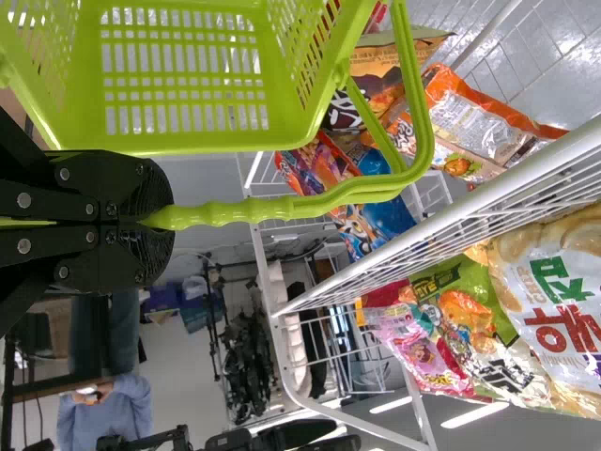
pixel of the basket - column 217, row 145
